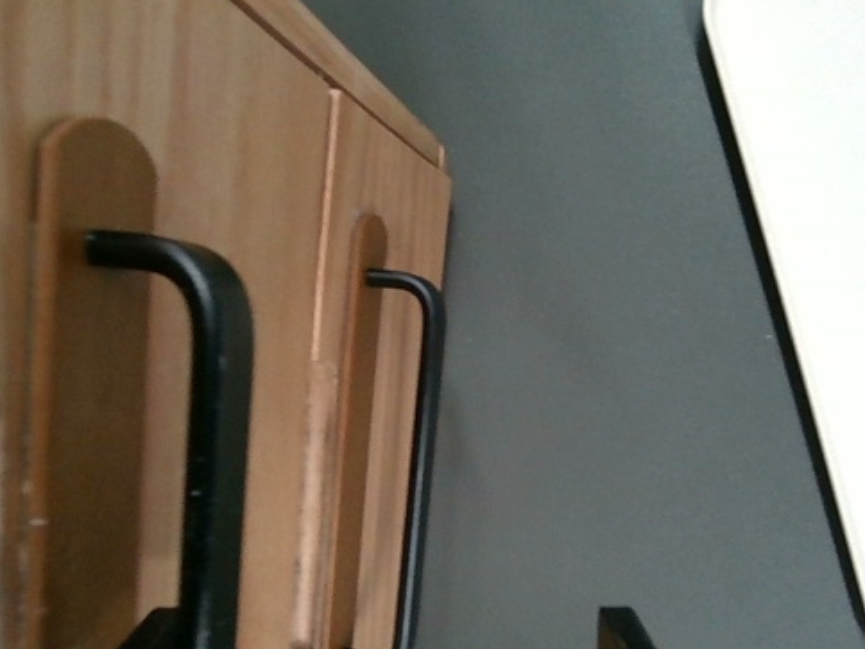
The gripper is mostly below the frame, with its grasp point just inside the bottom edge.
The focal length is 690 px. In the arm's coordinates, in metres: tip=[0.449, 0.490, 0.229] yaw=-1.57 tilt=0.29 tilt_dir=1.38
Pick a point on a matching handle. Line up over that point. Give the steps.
Matching handle: pixel (418, 474)
Going straight down, the gripper lands at: (538, 443)
Error right in the picture ≈ -0.032 m
Error up in the picture ≈ 0.006 m, after correcting for the viewing angle (in raw pixels, the point is below the landing spot)
Picture right, in the arm's axes = (cos(yaw), sin(yaw)) = (cos(-1.57), sin(-1.57)) = (0.001, -1.000)
Picture up, in the arm's axes = (-sin(yaw), cos(yaw)) = (1.000, 0.001)
Move = error right × picture right + error up × picture up = -0.032 × (0.001, -1.000) + 0.006 × (1.000, 0.001) = (0.006, 0.032) m
Target = tip + move = (0.449, 0.490) + (0.006, 0.032) = (0.455, 0.522) m
Distance to move = √(0.006² + 0.032²) = 0.033 m
Lined up already (within 0.02 m)? 0.033 ≥ 0.02, so no
